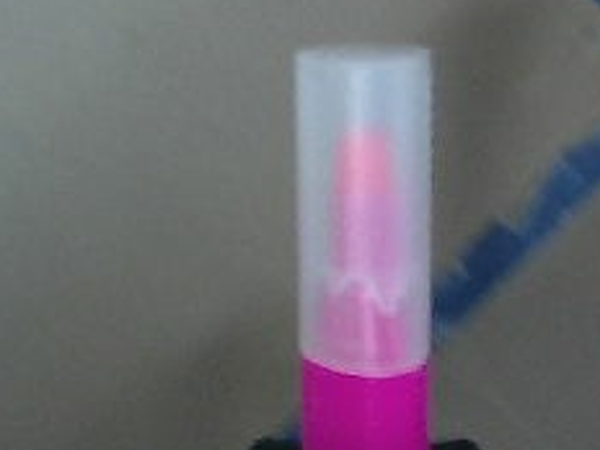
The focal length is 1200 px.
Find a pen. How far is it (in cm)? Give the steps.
Position in the image: (360, 96)
Endpoints: (303, 368), (425, 368)
Size in pixels = 425 - 303 = 122 px
Real size: about 1.5 cm
Distance = focal length * real size / size in pixels = 1200 * 1.5 / 122 = 14.8 cm
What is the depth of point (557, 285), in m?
0.22
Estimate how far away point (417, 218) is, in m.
0.15
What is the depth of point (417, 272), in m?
0.15
